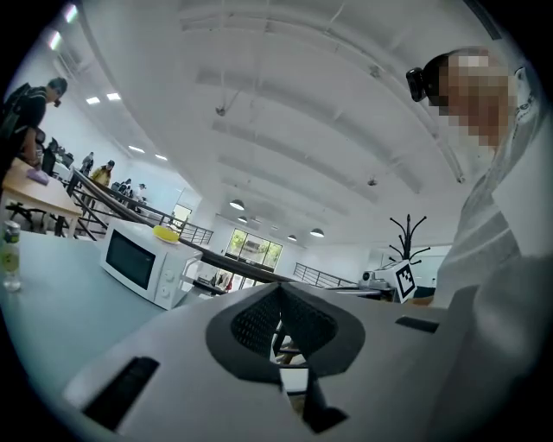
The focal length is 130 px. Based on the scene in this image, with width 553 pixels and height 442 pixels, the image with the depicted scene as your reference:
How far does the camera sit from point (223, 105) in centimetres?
161.2

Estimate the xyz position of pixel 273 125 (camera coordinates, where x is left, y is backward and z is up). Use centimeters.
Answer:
(7.0, -253.6, 212.7)

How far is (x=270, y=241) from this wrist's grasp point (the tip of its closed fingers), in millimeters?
8310

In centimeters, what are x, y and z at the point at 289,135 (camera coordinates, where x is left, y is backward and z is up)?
(-28.4, -267.2, 196.7)

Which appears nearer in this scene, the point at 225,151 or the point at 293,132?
the point at 293,132

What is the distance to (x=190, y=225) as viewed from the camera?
463.5 cm

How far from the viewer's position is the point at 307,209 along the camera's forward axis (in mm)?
5369

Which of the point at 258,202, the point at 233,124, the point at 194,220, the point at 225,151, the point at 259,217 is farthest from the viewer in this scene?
the point at 259,217

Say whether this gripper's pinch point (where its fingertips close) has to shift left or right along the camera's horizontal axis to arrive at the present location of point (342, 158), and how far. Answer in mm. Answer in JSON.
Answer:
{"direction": "right", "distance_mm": 1533}

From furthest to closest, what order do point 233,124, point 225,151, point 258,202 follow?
point 258,202 > point 225,151 > point 233,124

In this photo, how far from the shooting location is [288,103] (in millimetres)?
1790

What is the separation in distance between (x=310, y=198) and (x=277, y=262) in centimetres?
521.1

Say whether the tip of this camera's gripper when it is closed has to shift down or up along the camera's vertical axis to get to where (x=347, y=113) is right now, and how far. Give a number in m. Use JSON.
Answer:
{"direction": "up", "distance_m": 1.892}

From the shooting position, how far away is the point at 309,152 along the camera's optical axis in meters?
2.942

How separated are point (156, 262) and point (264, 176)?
166.43 inches

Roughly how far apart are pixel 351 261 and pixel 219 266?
5.372 m

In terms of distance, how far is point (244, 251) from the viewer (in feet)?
26.259

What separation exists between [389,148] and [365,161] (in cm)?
62.8

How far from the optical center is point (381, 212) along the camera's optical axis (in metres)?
3.730

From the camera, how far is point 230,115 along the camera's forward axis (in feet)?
8.233

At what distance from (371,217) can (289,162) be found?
11.763 ft

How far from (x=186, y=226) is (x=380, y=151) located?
6.537 meters

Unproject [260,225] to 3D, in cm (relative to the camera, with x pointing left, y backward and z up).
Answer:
(96.9, -782.1, -29.3)

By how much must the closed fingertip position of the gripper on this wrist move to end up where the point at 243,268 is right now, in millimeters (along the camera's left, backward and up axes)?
(232, -726, -270)

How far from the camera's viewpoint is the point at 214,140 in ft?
11.083

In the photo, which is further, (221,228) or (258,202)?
(221,228)

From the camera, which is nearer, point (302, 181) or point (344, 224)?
point (302, 181)
